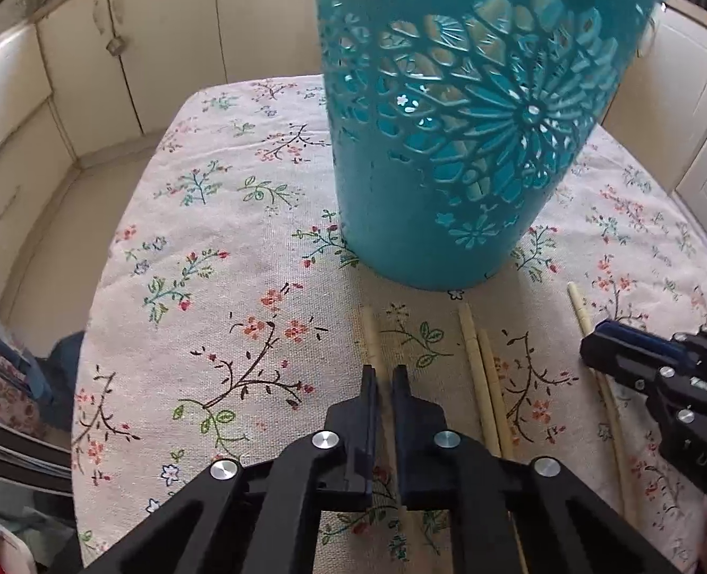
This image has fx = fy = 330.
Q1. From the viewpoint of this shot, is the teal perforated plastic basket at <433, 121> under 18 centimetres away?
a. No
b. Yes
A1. b

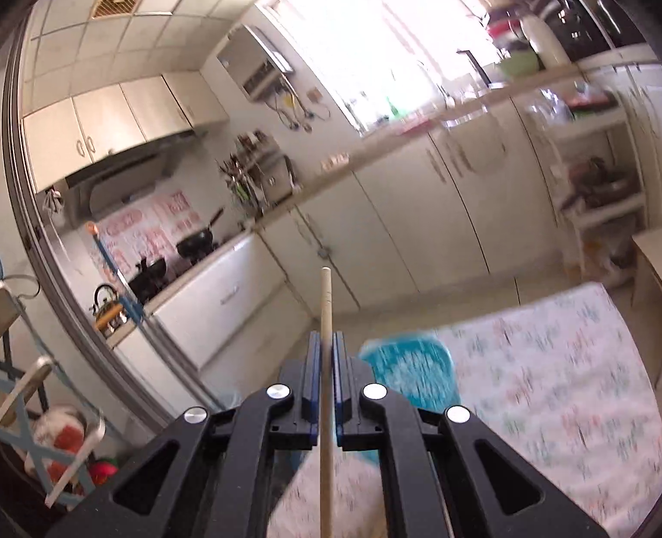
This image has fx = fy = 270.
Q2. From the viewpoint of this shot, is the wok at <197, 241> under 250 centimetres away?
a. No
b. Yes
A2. b

